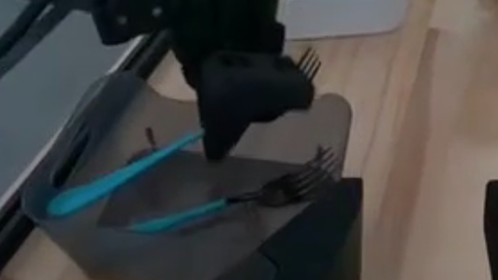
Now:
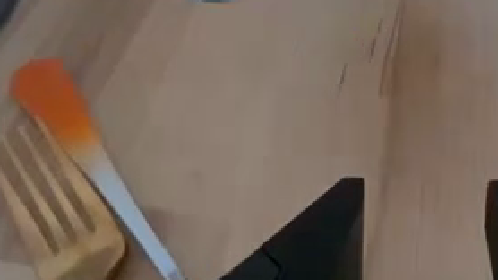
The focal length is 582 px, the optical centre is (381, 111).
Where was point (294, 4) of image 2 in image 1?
[485, 271]
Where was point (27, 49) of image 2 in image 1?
out of view
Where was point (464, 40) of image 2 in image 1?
out of view
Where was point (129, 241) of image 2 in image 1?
out of view
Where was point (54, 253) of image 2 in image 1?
out of view
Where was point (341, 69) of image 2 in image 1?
out of view
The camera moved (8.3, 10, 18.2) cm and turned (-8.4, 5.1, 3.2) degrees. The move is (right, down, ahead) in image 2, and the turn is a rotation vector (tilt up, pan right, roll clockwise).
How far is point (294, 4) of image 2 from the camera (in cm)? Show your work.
Same point in image 1: (485, 271)
Lens distortion: small
Without the rotation = (485, 271) rotated by (8.4, -5.1, -3.2) degrees = (436, 176)
Shift in y = 176 - 4 = 172 px
Pixels from centre = 176 - 111 = 65 px
Depth = (focal length * move down - pixels from centre * move ahead) / shift = (582 * 10 - 65 * 18.2) / 172 = (5820 - 1183) / 172 = 4637 / 172 = 27.0 cm
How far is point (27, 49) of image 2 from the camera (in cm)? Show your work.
Same point in image 1: out of view, so can't triangulate
Estimated depth ≈ 23.7 cm
